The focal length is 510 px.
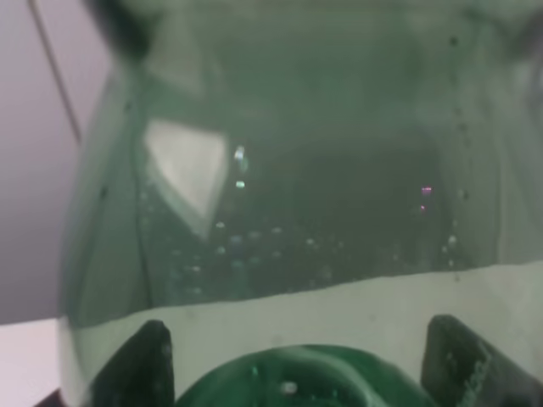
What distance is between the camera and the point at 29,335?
0.299 metres

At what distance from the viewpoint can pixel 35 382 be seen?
0.881 ft

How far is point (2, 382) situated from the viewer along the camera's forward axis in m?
0.269

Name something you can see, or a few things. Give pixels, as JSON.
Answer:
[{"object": "bottle", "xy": [280, 213]}]
